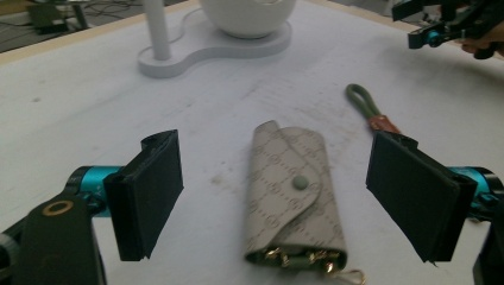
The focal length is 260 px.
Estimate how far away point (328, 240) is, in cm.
15.1
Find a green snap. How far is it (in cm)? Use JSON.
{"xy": [300, 181], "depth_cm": 16.9}
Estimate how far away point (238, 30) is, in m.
0.338
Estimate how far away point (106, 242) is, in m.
0.164
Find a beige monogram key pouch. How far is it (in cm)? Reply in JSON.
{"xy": [295, 233], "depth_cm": 15.2}
